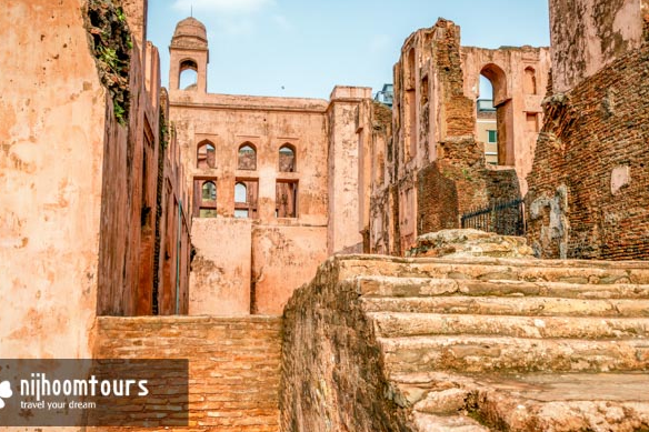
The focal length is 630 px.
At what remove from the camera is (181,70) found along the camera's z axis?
24.4 metres

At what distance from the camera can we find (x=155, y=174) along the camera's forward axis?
11.1 m

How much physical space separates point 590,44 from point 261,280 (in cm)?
1465

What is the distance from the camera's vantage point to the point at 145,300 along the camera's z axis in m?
10.1

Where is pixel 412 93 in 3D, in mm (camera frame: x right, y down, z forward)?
(2499, -3454, 17739)

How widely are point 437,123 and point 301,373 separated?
1109 centimetres

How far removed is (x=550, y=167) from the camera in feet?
30.2

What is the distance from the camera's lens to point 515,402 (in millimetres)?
2330

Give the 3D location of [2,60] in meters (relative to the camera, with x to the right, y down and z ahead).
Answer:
(-3.05, -1.48, 6.05)

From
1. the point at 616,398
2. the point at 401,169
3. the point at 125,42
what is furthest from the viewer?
the point at 401,169

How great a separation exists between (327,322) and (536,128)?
15.8m

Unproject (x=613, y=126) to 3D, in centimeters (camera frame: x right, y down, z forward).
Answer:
(357, -111, 768)

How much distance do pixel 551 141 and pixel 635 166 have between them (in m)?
1.97

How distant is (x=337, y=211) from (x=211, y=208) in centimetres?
752

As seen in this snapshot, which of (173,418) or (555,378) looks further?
(173,418)

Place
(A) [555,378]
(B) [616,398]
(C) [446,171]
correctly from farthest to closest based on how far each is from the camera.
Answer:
(C) [446,171]
(A) [555,378]
(B) [616,398]

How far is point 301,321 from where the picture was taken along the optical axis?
5.45 meters

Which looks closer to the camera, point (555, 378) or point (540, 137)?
point (555, 378)

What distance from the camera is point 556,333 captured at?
3.41 metres

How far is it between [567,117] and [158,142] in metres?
7.07

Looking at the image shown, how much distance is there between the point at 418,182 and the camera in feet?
53.9

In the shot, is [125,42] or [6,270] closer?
[6,270]

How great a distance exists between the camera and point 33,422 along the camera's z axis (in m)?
5.61
